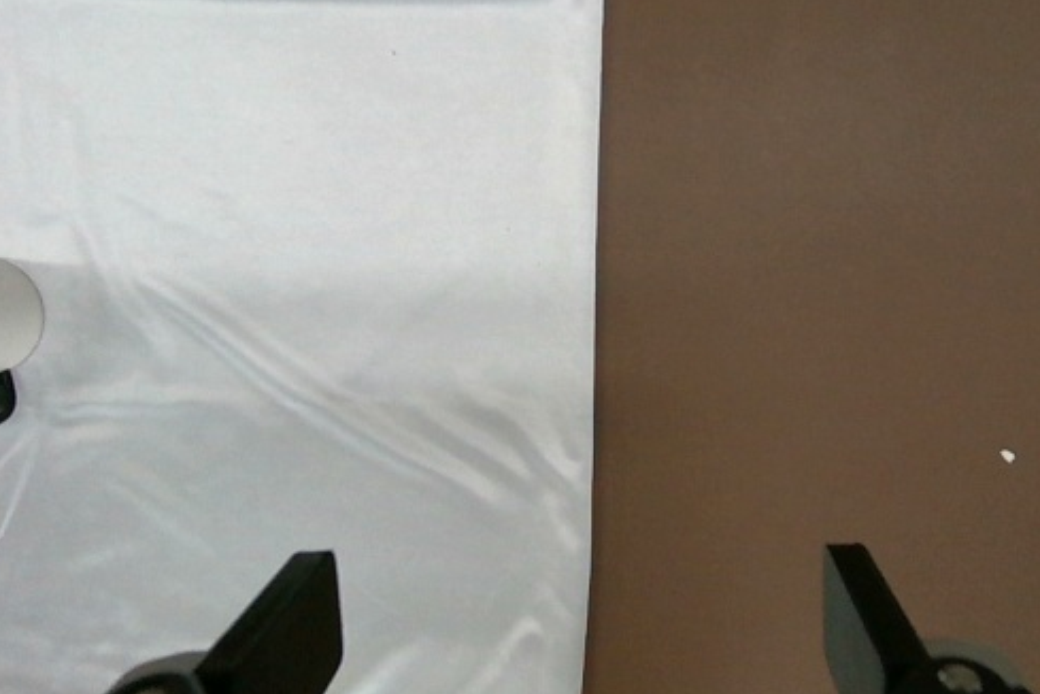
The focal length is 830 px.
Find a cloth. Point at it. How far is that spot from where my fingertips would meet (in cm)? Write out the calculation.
Where the fingertips would meet: at (584, 558), depth ≈ 16.4 cm
Cloth: at (286, 171), depth ≈ 59.9 cm
Forward = object depth - fingertip depth = 59.9 - 16.4 = 43.5 cm
Right of the fingertips ≈ -24.7 cm
Down from the fingertips ≈ -12.4 cm
Distance = √(forward² + right² + down²) = √(43.5² + (-24.7)² + (-12.4)²) = 51.5 cm
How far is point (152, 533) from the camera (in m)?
0.62
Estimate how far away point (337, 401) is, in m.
0.61
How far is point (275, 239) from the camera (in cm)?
60.3
